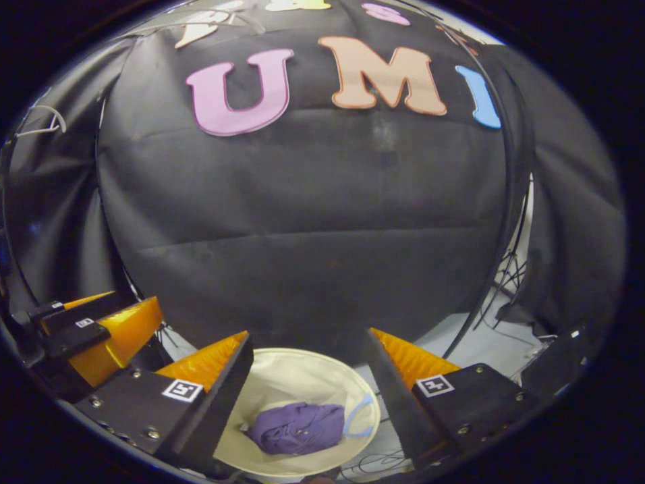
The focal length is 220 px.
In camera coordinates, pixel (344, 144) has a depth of 46.7 centimeters.
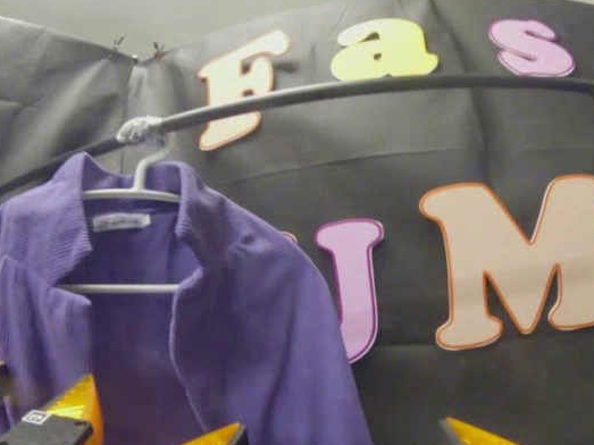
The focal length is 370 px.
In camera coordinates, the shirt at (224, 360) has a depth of 29.8 centimeters.
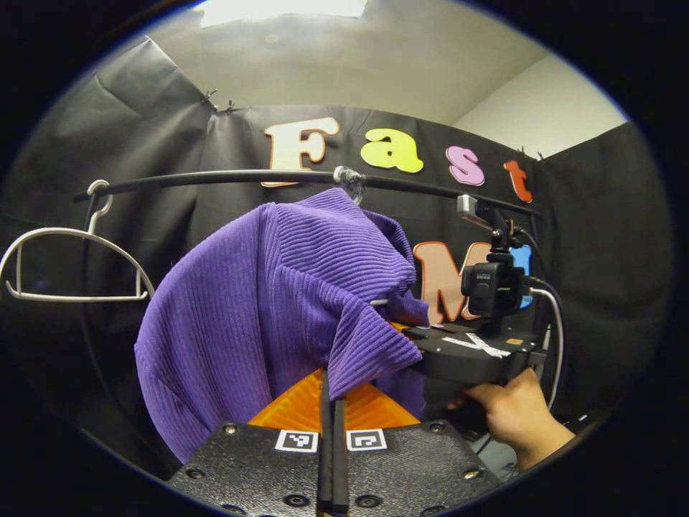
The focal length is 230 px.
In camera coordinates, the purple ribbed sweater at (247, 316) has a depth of 11.8 centimeters.
